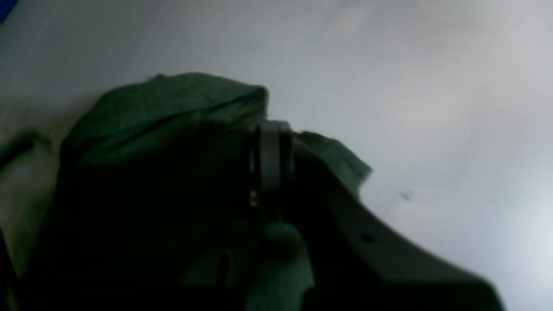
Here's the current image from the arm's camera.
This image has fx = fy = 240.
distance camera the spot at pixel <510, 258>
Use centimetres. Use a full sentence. From the viewpoint of this photo, the spot at pixel <510, 258> is 13.2 cm away.
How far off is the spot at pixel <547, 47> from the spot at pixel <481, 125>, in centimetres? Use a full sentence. Taking depth into account, the spot at pixel <481, 125> and the spot at pixel <547, 47> are 6.7 cm apart.
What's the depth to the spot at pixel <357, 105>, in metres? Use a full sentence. From the viewpoint of this photo, the spot at pixel <357, 105> is 0.161 m away.
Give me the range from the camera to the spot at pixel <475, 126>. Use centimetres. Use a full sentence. The spot at pixel <475, 126> has a depth from the camera of 14.6 cm.
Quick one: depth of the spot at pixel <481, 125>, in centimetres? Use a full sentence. Measured from the camera, the spot at pixel <481, 125> is 14.5 cm away.
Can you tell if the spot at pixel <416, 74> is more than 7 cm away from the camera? yep
